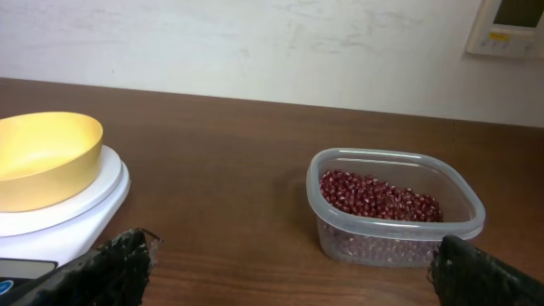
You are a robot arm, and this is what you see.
To bring the white scale near (50, 232) into line with the stationary gripper, toward which side of the picture should it be moved?
right
The gripper should back off from the pale-yellow bowl near (50, 139); which way should it move sideways?
right
Does the white scale near (50, 232) need to move down or up in the image so that it reaches the pale-yellow bowl near (50, 139)?
up
